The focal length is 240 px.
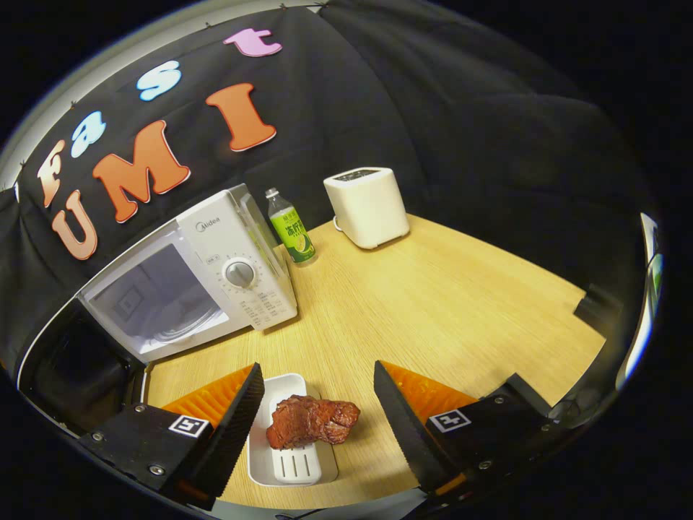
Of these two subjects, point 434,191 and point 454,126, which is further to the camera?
point 434,191

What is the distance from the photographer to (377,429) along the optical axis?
6.79 inches

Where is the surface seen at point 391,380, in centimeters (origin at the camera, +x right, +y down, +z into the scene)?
(2.8, 7.7, 11.3)

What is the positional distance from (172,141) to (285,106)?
0.42m

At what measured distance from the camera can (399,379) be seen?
0.12m

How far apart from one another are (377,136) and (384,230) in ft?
1.78

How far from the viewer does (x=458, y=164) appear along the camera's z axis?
681 mm

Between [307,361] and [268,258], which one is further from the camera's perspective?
[268,258]

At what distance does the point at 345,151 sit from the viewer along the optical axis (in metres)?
0.75

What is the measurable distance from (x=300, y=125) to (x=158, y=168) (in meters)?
0.54

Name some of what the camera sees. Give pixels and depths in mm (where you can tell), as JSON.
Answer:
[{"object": "white toaster", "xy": [367, 206], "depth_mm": 431}, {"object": "microwave", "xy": [210, 277], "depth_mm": 303}, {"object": "small white tray", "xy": [290, 465]}, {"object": "green-labelled bottle", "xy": [291, 232], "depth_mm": 487}]

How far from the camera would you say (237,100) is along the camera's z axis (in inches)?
21.31

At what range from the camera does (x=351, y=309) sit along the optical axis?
35.8 centimetres

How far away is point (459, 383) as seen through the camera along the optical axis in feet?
0.62

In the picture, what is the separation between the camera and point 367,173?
430 millimetres

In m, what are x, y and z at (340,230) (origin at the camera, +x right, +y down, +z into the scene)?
(-0.016, -0.097, 0.650)

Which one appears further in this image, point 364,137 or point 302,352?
point 364,137

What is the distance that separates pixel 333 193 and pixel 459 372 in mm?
453
